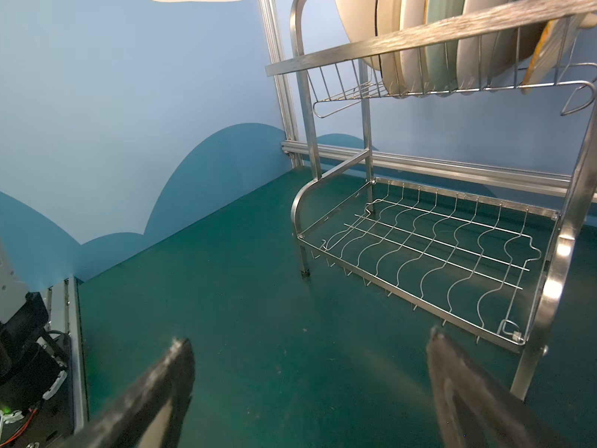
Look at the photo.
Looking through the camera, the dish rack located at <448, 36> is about 16.1 cm away.
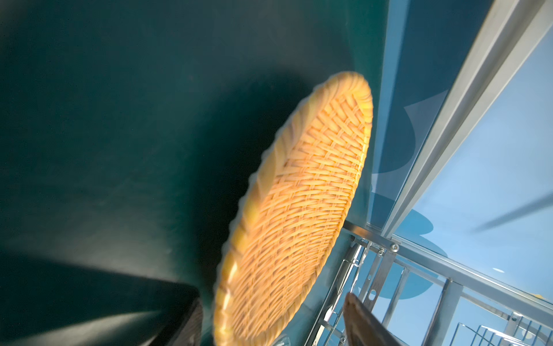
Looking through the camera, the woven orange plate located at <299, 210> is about 12.9 cm away.
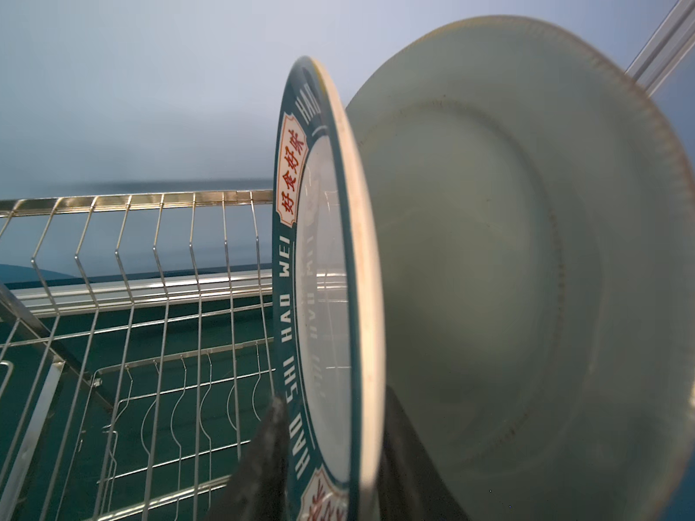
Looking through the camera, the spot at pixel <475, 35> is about 10.6 cm away.
